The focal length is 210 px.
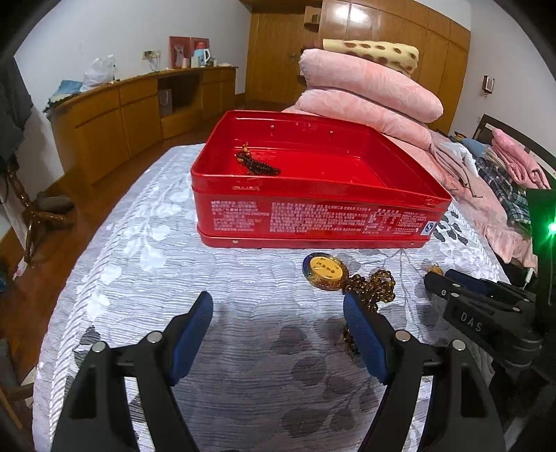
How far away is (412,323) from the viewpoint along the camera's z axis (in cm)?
14.0

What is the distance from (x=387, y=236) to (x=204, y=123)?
220.6 cm

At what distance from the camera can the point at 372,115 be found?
28.13 inches

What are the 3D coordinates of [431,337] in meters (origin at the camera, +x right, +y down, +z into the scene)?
(0.127, 0.084, 0.129)

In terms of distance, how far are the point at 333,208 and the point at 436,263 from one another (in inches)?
5.89

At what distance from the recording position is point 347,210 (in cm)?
15.9

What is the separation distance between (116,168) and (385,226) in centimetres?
164.5

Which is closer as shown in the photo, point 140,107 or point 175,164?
point 175,164

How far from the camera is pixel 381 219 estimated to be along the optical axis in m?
0.169

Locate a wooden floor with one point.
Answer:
[87, 194]

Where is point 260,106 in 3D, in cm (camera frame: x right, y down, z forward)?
(-26.5, -191.0, 272.2)

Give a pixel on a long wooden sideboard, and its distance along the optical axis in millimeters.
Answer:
(121, 111), 946 millimeters

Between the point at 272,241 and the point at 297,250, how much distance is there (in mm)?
24

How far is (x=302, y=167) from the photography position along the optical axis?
0.996 feet

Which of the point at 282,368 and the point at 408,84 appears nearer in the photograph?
the point at 282,368

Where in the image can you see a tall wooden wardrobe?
(399, 35)

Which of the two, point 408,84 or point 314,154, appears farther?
point 408,84

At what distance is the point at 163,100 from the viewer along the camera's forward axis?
1.301m

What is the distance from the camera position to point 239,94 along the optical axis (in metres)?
3.058

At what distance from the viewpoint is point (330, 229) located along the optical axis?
0.173 metres
